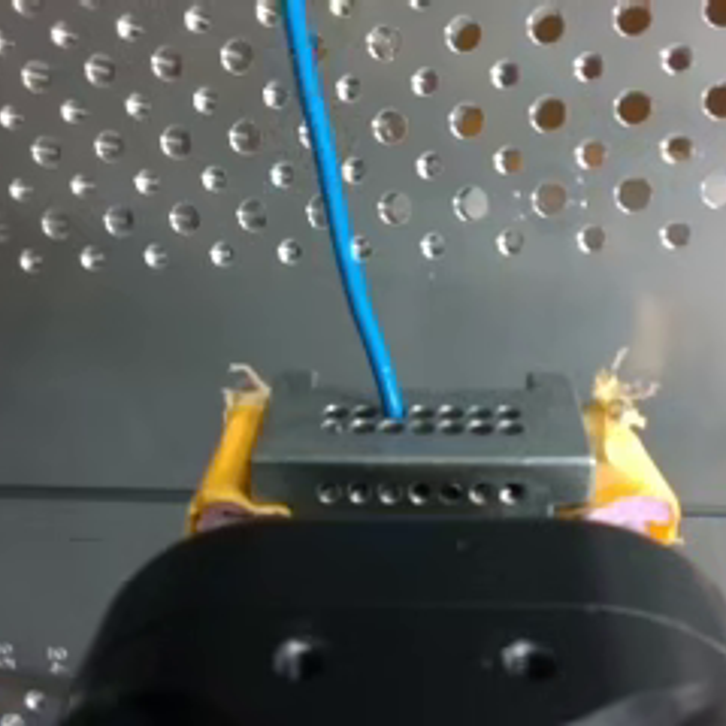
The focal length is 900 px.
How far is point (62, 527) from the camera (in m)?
0.28
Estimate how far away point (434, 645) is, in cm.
7.3
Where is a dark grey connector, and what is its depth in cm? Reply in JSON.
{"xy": [415, 467], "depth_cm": 11.0}
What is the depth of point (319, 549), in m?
0.08
